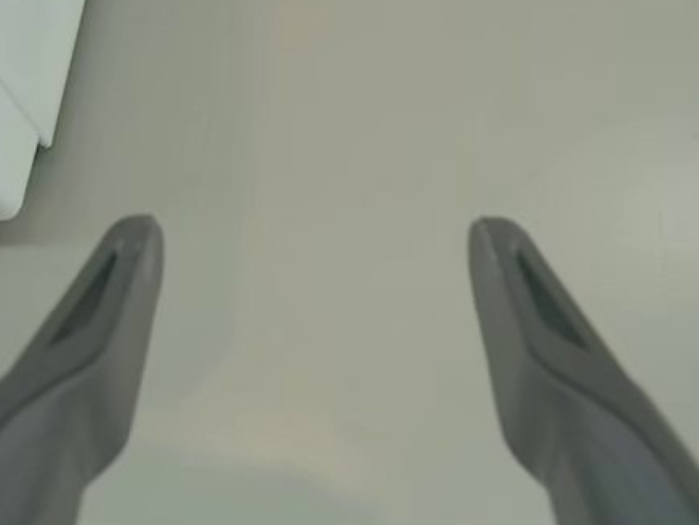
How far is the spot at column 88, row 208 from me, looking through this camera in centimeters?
38.3cm.

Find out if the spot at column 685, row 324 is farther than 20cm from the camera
Yep.

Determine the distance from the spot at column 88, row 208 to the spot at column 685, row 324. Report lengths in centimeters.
27.7cm.

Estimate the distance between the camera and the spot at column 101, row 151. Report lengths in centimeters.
40.3cm.

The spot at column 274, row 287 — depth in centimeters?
35.2cm.

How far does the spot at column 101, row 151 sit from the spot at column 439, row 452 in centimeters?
23.3cm.

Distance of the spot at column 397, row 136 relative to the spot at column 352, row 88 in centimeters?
4.0cm.

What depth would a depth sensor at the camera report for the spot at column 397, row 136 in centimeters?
38.8cm.

